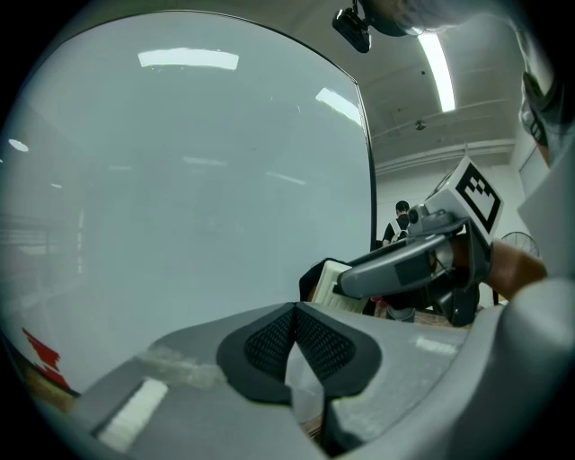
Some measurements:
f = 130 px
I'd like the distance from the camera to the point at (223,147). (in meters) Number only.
0.140
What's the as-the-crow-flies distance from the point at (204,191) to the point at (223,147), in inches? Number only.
2.4
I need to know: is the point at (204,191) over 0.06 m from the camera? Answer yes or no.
Yes.
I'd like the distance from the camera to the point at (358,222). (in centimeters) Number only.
25.7
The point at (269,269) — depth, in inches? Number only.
6.5
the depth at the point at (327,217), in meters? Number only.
0.218
